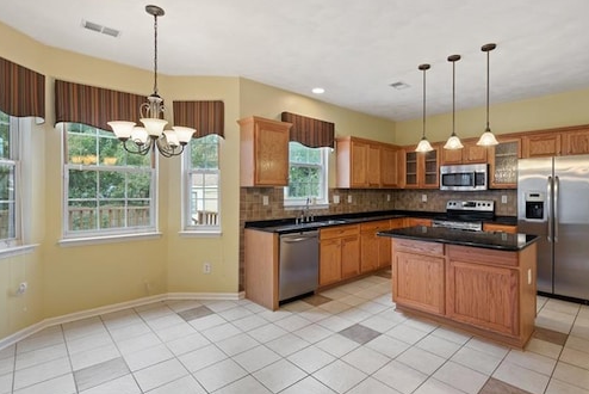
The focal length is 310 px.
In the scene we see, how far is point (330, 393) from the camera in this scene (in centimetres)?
221

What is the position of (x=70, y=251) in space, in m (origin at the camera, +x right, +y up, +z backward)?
(-2.34, -0.56, -3.54)

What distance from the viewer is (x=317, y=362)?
8.54 ft

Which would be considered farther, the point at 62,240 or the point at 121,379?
the point at 62,240

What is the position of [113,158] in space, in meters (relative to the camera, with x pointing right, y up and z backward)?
(-2.07, 0.46, -3.80)

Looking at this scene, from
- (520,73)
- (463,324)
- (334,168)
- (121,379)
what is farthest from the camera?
(334,168)

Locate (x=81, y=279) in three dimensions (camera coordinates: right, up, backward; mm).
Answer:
(-2265, -882, -3606)

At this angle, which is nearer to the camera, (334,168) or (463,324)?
(463,324)

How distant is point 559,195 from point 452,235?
189 centimetres

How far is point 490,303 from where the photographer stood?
9.02 ft

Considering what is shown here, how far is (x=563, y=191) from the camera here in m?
3.71

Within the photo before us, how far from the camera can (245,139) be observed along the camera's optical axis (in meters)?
4.01

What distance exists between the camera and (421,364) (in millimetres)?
2498

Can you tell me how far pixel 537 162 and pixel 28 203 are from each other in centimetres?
590

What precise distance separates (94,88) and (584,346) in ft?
17.9

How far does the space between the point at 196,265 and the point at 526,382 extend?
11.6ft

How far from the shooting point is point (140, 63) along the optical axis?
3697mm

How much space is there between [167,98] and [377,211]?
13.7 feet

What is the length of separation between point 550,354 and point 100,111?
4986 mm

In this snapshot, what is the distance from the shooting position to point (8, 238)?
3.18m

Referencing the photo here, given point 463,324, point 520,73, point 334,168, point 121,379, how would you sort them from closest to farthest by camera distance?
point 121,379
point 463,324
point 520,73
point 334,168

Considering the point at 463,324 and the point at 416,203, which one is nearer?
the point at 463,324

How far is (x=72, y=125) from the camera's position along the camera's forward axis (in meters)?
3.59
